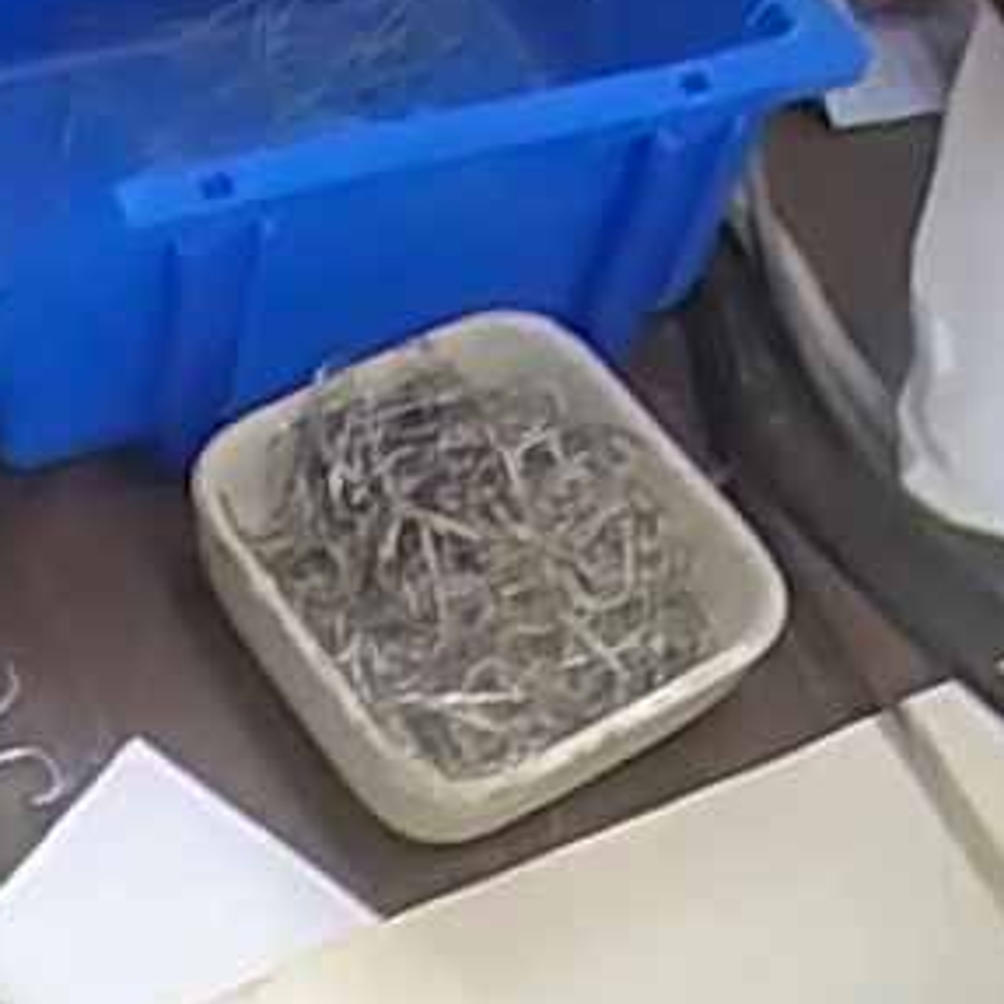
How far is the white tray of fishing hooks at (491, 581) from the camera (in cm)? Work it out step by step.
Edge pixels: (351, 362), (621, 766)
True size ≈ 8.5 cm
Size in the image = √((621 - 351)² + (766 - 362)²) = 486 px
Focal length ≈ 2150 px
Depth = focal length · true size / size in the image = 2150 · 8.5 / 486 = 37.6 cm
